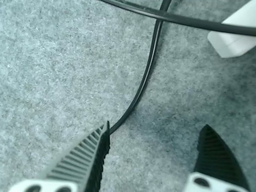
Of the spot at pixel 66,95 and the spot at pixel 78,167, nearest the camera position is the spot at pixel 78,167.
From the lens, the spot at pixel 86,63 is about 6.7 inches away.
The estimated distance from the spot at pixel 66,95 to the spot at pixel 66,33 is 2.3 inches.
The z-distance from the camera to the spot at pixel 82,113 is 7.1 inches.
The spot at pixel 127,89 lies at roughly 6.7 inches from the camera.
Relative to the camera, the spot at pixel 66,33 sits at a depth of 6.6 inches.
